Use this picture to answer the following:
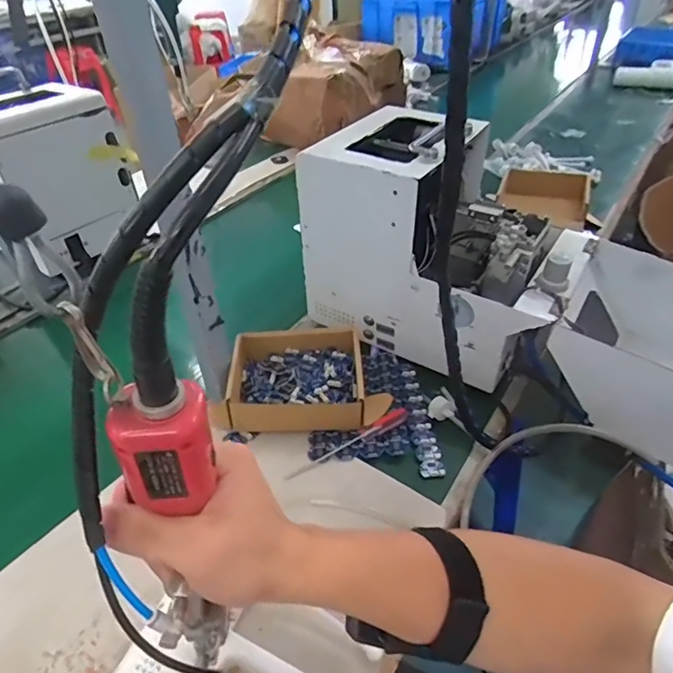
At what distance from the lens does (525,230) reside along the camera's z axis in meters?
0.597

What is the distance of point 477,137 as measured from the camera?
64.6cm

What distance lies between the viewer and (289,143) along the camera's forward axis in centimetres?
131.9

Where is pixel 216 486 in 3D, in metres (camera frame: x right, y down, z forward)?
(-0.061, 0.076, 0.254)

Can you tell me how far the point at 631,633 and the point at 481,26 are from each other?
2137 mm

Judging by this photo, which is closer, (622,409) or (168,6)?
(622,409)

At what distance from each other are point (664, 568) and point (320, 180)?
602 millimetres

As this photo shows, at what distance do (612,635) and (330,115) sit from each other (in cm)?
117.1

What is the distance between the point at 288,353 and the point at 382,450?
192 mm

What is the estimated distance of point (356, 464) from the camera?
0.581 metres

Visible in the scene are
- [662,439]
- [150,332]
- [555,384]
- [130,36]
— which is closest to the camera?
[150,332]

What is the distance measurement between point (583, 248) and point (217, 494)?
1.961 feet

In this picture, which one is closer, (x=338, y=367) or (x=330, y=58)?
(x=338, y=367)

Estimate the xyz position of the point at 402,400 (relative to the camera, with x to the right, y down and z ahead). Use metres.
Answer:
(0.086, 0.083, 0.647)

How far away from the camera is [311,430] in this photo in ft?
2.017

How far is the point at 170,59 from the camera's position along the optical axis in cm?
108.2

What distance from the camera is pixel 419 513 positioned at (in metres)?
0.549

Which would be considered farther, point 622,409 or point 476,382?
point 476,382

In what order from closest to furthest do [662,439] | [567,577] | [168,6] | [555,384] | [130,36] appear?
1. [567,577]
2. [130,36]
3. [662,439]
4. [555,384]
5. [168,6]

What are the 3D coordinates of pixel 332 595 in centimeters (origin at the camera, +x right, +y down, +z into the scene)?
(-0.2, 15.1, 29.1)

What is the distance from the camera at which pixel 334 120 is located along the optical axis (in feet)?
3.989

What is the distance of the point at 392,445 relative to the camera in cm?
59.9

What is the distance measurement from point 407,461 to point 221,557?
0.368 meters
